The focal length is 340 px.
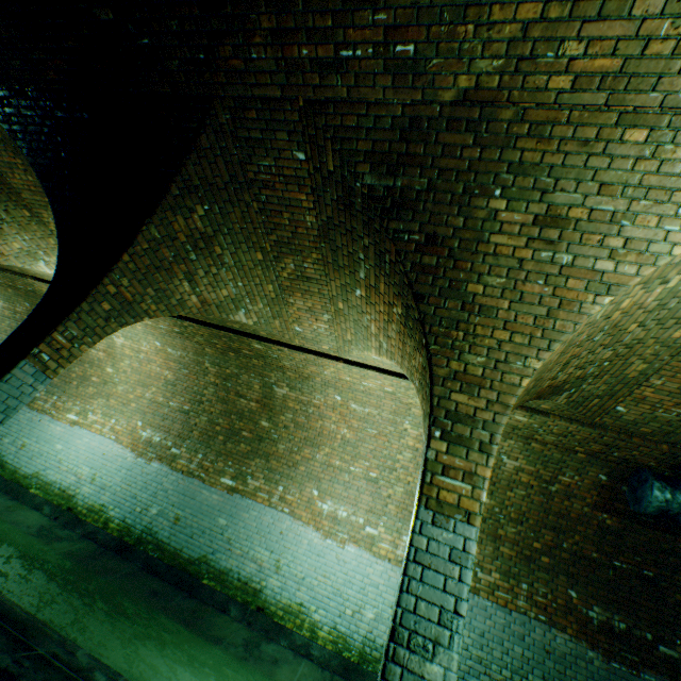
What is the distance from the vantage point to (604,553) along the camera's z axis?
6.13 metres

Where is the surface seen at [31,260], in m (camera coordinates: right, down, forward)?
(-6.49, -1.69, 7.15)

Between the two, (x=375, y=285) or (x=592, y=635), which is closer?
(x=375, y=285)

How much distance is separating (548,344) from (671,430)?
11.4ft

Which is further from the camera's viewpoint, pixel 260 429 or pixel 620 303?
pixel 260 429

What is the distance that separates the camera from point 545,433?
567 cm

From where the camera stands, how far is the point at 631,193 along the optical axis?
8.60ft

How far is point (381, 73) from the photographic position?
2.66 m

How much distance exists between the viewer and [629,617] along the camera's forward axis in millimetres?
5770

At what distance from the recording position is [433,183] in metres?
3.08

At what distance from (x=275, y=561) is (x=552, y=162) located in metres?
7.70

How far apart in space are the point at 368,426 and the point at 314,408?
129cm

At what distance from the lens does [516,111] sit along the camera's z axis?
8.57 feet

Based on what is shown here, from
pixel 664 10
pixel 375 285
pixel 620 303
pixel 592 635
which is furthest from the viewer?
pixel 592 635

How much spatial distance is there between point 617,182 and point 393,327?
95.6 inches

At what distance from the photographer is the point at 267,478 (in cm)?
772

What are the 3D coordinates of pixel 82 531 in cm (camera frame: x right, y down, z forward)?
(-556, 412, 734)

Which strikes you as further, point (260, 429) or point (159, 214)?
point (260, 429)

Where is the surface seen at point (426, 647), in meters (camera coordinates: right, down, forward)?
(0.54, 1.93, 2.14)

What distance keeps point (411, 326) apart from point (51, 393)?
432 inches

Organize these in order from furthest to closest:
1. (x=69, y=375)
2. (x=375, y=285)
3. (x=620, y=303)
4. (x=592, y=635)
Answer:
(x=69, y=375) > (x=592, y=635) > (x=375, y=285) > (x=620, y=303)

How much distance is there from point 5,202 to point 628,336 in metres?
9.79

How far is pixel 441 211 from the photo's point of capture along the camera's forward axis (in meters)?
3.13
